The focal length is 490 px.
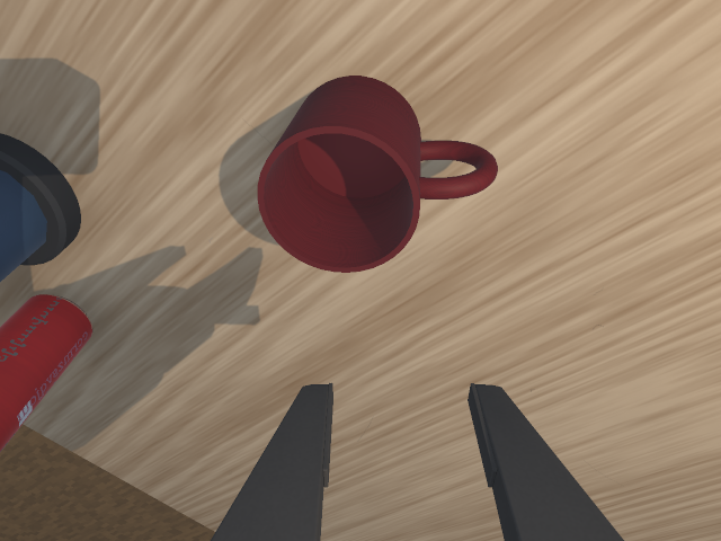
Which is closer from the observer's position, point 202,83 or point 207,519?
point 202,83

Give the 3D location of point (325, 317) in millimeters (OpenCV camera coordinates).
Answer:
(-26, 35, 362)

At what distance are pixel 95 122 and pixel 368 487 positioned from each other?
402 millimetres

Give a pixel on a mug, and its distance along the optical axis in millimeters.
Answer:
(354,180), 290 millimeters

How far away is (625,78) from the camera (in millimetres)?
245

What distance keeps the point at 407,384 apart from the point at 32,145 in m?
0.31

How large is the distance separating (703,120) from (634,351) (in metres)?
0.17

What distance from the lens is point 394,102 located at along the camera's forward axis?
0.24 metres

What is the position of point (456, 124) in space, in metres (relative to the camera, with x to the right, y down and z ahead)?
(0.053, -0.080, 0.268)

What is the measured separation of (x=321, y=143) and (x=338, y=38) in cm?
5.6

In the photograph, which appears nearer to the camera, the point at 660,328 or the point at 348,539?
the point at 660,328

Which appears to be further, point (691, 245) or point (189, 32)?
point (691, 245)

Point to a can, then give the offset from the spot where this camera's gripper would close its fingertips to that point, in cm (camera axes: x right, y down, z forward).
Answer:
(36,355), offset (-23.2, 3.1, 22.3)

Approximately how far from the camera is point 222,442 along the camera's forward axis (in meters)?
0.47

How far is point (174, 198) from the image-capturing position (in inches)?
12.40

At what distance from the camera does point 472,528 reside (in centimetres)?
51.6

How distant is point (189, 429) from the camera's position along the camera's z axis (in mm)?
465

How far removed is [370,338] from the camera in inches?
14.56

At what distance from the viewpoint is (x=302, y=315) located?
0.36 metres
